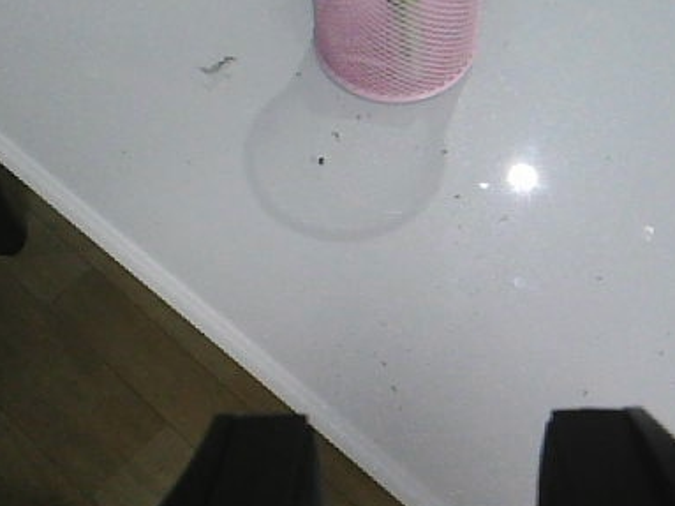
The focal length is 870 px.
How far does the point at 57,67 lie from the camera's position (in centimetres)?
42.8

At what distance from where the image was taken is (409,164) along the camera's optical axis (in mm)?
398

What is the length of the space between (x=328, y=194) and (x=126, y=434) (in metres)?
0.818

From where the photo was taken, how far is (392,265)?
37.4cm

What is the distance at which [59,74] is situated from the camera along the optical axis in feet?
1.400

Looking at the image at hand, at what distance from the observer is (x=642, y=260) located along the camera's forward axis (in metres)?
0.372

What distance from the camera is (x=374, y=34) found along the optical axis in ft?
1.231

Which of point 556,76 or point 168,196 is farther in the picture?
point 556,76

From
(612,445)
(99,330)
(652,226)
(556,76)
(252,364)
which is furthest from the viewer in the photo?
(99,330)

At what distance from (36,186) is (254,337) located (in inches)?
4.86

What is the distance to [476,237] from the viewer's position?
1.245ft

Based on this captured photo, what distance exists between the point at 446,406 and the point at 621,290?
0.093m

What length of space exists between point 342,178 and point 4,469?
0.876 metres

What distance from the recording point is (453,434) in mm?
338

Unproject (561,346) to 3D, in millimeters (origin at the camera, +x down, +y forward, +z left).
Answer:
(39, 354, -93)

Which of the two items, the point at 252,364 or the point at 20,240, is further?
the point at 20,240

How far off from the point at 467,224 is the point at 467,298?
36mm

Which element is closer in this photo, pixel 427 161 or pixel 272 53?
pixel 427 161

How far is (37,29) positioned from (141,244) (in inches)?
5.34

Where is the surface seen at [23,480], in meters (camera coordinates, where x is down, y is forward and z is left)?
(0.277, 1.105, 0.380)

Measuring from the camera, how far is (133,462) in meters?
1.109

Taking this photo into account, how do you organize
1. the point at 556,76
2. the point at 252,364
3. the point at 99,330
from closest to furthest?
the point at 252,364, the point at 556,76, the point at 99,330

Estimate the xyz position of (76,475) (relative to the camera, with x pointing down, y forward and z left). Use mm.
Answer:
(272, 1105, 318)
